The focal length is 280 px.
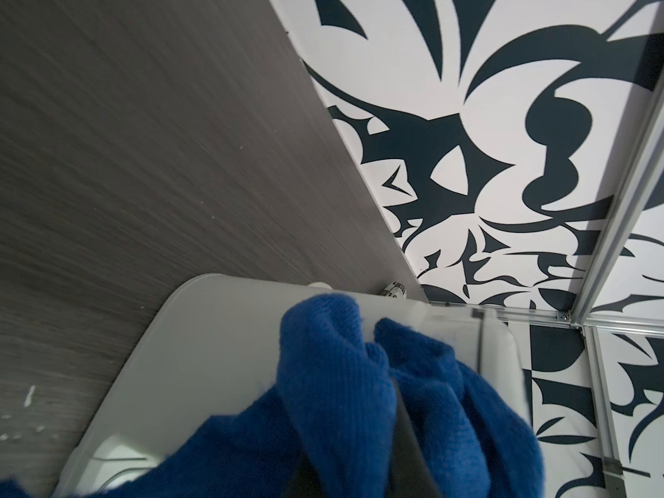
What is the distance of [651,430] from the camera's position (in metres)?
0.622

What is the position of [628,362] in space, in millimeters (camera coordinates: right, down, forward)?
(793, 285, 690)

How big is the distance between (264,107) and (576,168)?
0.468 meters

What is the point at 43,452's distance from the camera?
0.558 ft

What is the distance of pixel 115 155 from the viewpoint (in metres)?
0.195

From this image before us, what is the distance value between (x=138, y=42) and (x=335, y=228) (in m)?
0.287

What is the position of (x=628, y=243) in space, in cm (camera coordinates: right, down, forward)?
(58.1, -0.9, 49.7)

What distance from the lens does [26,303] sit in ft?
0.538

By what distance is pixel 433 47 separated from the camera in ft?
1.076

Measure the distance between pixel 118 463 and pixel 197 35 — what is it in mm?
292

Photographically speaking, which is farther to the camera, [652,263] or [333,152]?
[652,263]

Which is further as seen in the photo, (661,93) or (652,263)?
(652,263)

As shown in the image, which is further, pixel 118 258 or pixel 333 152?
pixel 333 152

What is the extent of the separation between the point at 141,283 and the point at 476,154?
1.531ft

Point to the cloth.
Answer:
(335, 387)

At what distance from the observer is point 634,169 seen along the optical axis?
34.3 cm

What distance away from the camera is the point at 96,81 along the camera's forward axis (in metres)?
0.186

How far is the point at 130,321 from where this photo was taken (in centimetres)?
20.4
